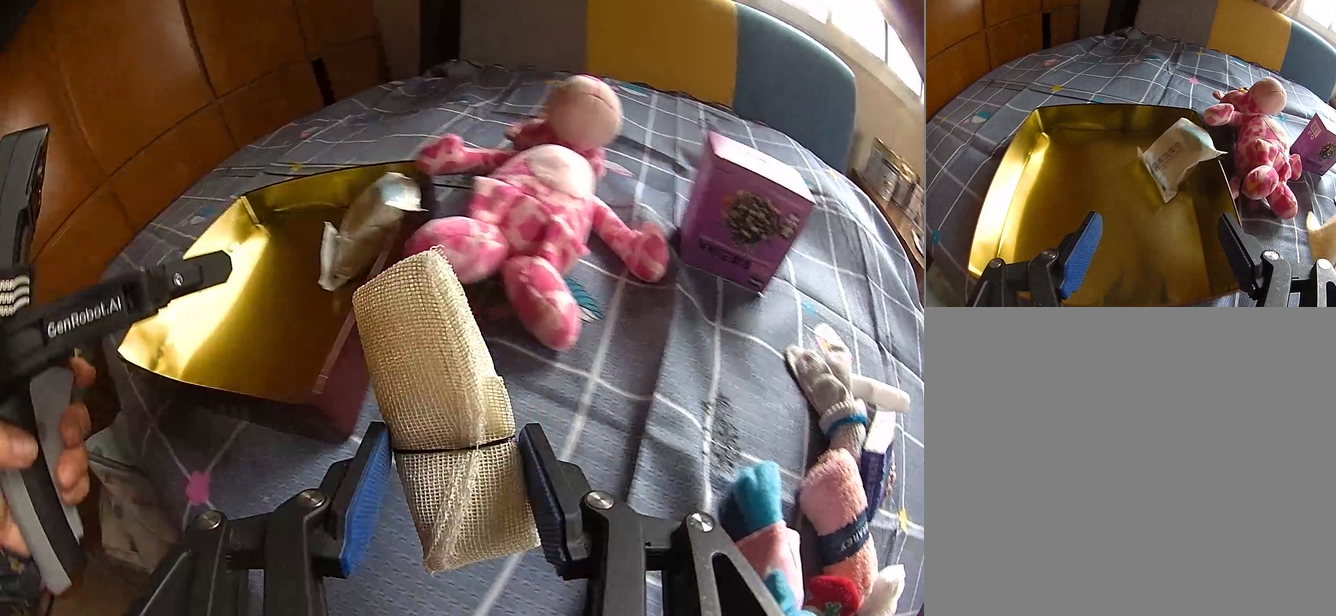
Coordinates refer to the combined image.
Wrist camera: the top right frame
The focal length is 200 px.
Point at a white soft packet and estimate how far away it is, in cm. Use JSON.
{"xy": [1177, 156], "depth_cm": 25.6}
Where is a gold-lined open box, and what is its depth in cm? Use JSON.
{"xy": [1008, 168], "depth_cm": 21.2}
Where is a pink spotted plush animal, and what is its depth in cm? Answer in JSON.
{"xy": [1261, 143], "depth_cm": 24.2}
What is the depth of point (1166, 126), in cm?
33.6
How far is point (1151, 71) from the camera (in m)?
0.508
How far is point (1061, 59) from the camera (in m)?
0.540
